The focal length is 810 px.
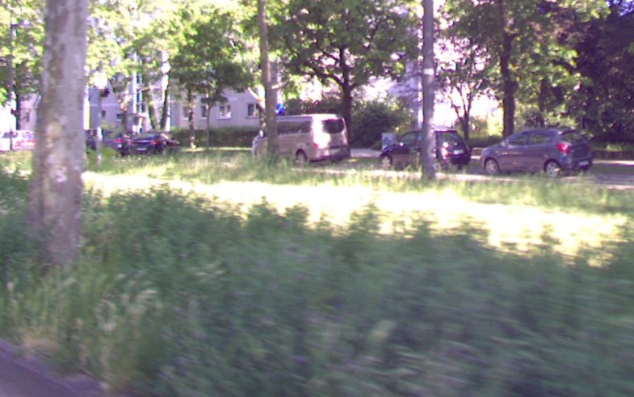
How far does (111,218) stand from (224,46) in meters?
36.9

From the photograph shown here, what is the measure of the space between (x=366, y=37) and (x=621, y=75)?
12908mm

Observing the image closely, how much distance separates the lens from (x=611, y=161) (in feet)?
106

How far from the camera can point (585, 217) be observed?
38.3 ft

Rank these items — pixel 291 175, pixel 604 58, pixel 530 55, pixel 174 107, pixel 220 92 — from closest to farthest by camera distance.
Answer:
pixel 291 175
pixel 530 55
pixel 604 58
pixel 220 92
pixel 174 107

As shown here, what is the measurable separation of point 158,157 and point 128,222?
37.8 m

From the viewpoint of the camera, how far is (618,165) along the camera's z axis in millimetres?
29921

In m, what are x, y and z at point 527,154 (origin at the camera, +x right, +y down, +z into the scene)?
(6.65, -1.28, 24.85)

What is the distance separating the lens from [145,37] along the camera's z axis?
5576 cm

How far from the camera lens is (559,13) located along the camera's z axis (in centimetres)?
3501

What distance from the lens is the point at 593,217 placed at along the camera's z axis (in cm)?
1143

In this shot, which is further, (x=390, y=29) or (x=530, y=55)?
(x=390, y=29)

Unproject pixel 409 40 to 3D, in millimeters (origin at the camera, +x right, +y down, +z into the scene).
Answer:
(4470, -7402, 38311)

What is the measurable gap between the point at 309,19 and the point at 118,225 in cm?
2872

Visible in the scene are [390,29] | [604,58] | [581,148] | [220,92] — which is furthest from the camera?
[220,92]

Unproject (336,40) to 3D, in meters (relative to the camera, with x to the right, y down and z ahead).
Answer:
(0.96, -7.35, 38.42)

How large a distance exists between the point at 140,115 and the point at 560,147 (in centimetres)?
6370

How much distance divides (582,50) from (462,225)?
30.5 meters

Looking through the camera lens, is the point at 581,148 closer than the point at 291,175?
No

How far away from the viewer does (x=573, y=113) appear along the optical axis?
34976 mm

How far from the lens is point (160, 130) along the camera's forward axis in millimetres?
72187

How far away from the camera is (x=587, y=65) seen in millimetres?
38975

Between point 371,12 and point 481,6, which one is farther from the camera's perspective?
point 371,12
